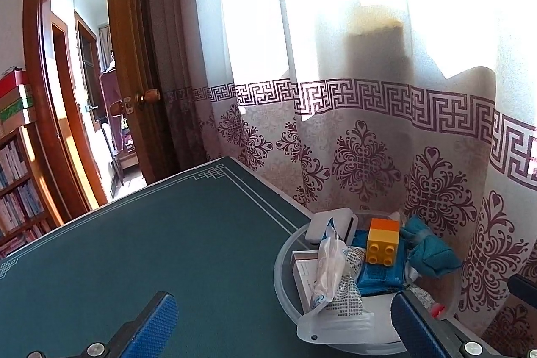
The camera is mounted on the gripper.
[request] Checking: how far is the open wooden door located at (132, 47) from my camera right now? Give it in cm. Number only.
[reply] 63.9
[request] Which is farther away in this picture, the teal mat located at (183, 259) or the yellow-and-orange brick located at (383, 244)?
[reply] teal mat
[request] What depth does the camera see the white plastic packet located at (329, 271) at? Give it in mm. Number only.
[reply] 245
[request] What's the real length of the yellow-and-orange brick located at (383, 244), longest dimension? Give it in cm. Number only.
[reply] 4.9
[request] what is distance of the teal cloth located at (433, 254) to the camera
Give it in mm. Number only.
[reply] 255
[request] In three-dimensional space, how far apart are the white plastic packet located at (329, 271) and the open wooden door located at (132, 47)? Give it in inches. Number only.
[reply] 37.2
